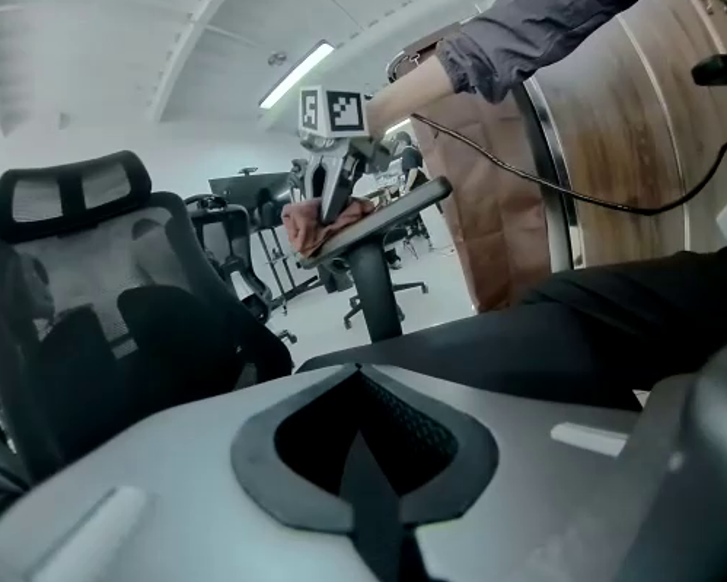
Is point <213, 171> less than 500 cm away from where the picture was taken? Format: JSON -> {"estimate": true}
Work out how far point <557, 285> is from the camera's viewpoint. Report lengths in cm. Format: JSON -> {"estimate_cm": 23.0}
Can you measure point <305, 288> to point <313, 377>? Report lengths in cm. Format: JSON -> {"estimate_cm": 315.5}
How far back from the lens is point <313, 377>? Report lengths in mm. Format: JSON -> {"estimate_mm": 98}
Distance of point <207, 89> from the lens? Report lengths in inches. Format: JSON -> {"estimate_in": 65.8}
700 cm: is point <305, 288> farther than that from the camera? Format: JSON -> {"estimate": false}
